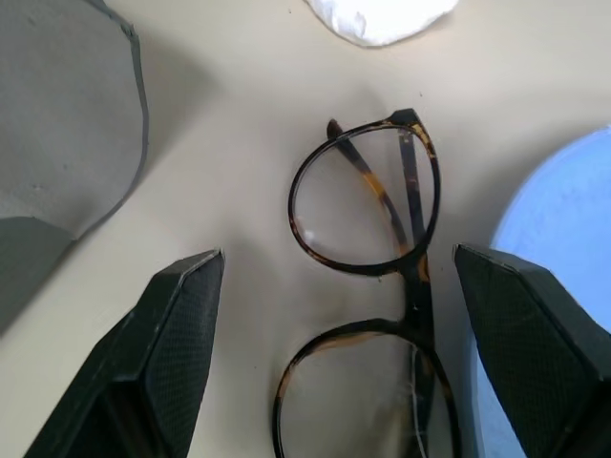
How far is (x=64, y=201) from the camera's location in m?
0.117

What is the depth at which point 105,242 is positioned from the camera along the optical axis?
0.116 m

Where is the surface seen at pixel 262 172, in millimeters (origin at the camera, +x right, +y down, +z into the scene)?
(-14, -20, 133)

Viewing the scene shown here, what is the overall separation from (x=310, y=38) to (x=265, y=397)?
0.139 m

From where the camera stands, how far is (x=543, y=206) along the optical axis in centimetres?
13.2

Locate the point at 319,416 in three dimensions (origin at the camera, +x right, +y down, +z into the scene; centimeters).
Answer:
(0.5, 5.5, 10.9)

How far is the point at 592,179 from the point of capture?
5.53 inches

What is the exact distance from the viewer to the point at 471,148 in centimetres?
14.6

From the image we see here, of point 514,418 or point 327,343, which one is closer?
point 514,418

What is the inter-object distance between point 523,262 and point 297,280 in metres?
0.065

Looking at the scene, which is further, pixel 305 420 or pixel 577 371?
pixel 305 420

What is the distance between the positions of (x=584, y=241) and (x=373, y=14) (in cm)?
12.1

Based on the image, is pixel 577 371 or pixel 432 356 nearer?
pixel 577 371

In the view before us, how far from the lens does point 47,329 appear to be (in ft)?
0.347

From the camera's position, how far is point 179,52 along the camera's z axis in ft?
0.469

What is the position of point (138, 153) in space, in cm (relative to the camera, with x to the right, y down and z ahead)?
(-5.5, -2.6, 12.7)

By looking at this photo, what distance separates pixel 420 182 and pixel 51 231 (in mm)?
122

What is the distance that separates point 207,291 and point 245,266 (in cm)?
3.4

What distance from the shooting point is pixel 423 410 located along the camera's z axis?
114 millimetres

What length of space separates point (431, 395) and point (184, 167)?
0.358 feet

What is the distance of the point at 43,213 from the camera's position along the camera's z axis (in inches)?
4.49
